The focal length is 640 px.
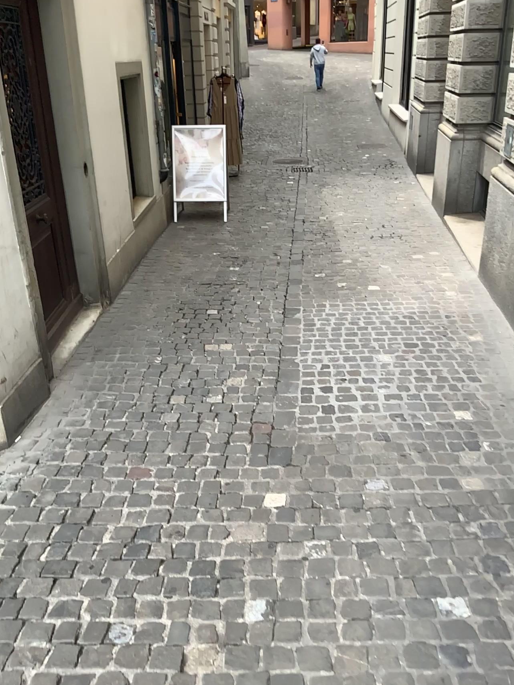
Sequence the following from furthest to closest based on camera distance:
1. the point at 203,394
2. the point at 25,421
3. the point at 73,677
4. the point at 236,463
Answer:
the point at 203,394
the point at 25,421
the point at 236,463
the point at 73,677

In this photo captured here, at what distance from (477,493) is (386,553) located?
58 centimetres

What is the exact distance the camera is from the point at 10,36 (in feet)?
11.5

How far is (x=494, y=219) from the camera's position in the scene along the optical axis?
4740 millimetres

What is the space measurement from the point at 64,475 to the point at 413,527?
1.54 m

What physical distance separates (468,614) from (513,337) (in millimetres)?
2641

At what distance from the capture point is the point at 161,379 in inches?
152

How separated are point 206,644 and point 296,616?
31 cm

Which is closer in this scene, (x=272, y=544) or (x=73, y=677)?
(x=73, y=677)

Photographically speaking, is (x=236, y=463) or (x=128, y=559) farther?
(x=236, y=463)

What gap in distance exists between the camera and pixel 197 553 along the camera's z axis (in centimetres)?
243

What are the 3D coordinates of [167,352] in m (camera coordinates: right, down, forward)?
(-0.59, 0.06, 4.22)

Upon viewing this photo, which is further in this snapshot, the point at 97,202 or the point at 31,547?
the point at 97,202

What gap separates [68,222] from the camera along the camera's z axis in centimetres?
446

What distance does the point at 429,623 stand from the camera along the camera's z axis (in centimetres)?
207

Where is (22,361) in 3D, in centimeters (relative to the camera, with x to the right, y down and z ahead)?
(-116, 9, 319)

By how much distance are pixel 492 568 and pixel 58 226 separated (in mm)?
3366

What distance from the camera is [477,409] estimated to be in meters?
3.43

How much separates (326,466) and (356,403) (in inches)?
25.8

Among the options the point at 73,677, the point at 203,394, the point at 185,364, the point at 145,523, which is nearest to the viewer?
the point at 73,677

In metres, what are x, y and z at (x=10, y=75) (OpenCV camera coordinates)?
(-1.39, -1.51, 3.62)

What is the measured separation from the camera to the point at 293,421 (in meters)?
3.38

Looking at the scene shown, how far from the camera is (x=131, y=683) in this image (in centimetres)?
188
